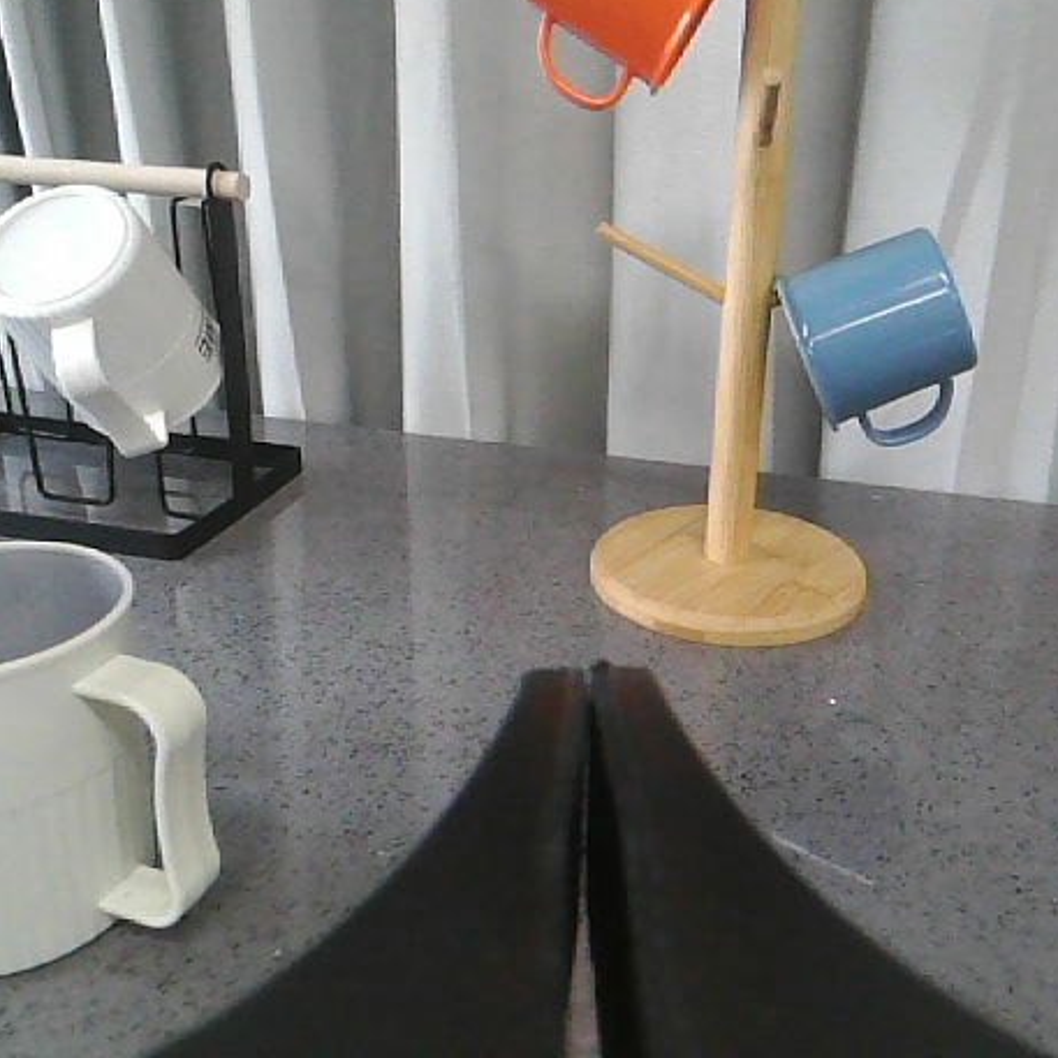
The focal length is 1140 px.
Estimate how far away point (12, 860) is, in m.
0.306
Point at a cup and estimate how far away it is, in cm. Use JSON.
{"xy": [5, 792], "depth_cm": 29.8}
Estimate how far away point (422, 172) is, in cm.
67.3
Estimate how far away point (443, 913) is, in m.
0.074
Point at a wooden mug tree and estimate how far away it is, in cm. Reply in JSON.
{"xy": [725, 572], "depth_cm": 54.0}
